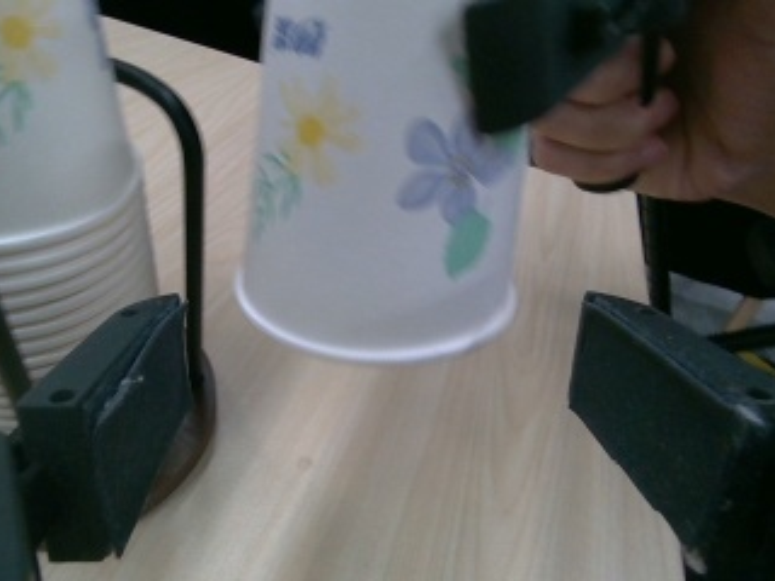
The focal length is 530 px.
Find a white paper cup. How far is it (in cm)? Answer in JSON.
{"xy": [374, 282], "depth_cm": 10.6}
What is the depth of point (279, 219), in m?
0.108
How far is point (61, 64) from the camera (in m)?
0.109
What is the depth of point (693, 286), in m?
1.550
